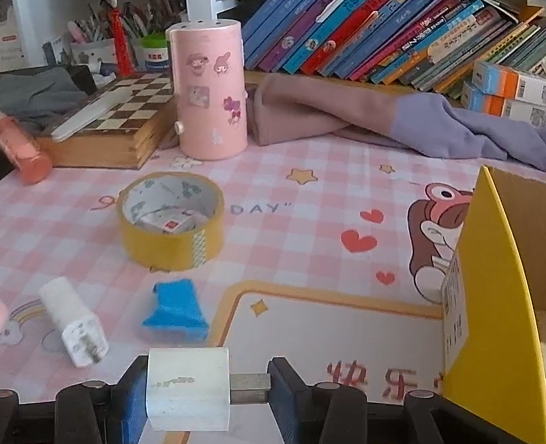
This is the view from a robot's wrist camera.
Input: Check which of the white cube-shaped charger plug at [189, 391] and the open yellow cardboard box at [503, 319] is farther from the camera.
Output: the open yellow cardboard box
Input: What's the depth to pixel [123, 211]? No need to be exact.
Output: 33 cm
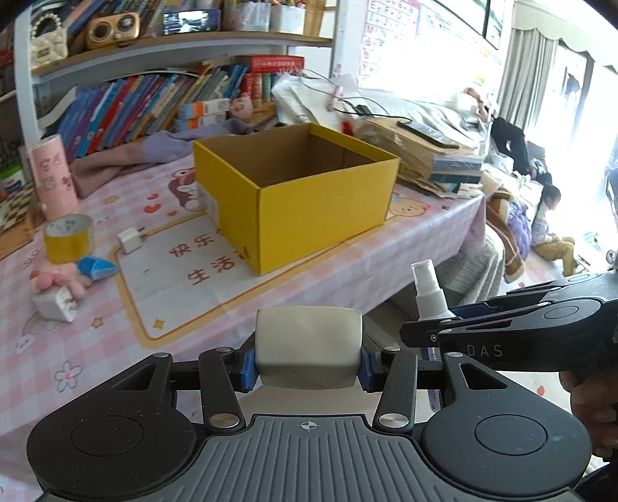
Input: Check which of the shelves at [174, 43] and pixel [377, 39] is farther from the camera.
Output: pixel [377, 39]
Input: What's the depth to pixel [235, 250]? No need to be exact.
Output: 37 cm
